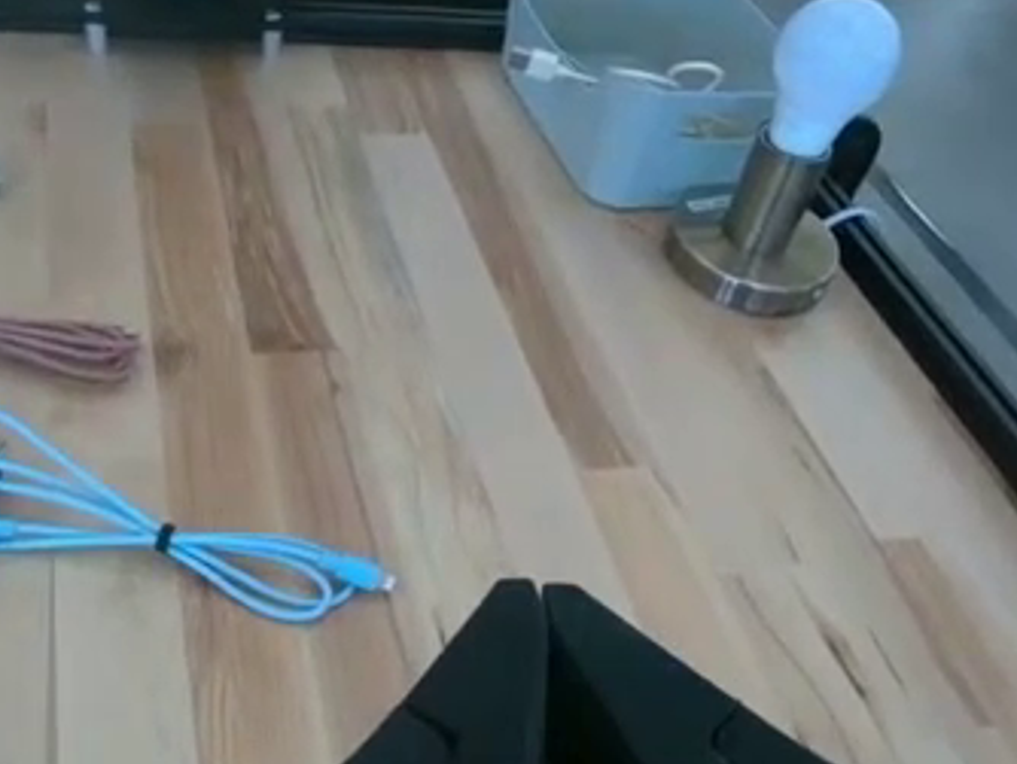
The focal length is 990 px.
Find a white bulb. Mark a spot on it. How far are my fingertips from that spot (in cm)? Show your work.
Where the fingertips would meet: pixel (543, 622), depth ≈ 10.9 cm
White bulb: pixel (841, 47), depth ≈ 47.0 cm
Ahead = object depth − fingertip depth = 47.0 − 10.9 = 36.1 cm
Right of the fingertips ≈ 17.7 cm
Down from the fingertips ≈ -21.2 cm
Distance = √(ahead² + right² + down²) = √(36.1² + 17.7² + (-21.2)²) = 45.5 cm
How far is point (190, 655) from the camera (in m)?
0.352
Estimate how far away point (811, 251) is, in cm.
56.5
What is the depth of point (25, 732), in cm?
32.3
